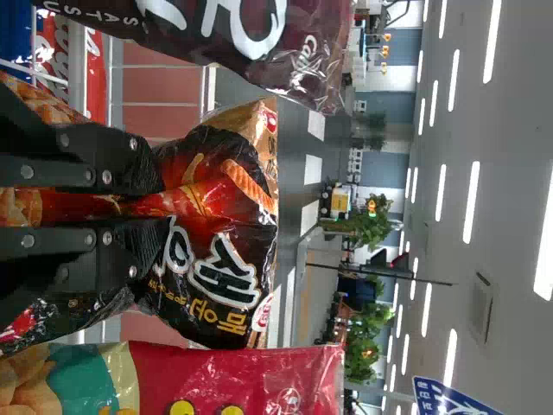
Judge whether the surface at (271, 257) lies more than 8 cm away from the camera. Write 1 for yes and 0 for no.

1

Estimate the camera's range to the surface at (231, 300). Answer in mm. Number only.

187

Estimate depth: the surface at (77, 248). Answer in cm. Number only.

12.1

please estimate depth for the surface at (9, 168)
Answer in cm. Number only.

9.6

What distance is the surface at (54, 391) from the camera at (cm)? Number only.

19.2

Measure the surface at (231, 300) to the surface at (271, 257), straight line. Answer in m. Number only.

0.032

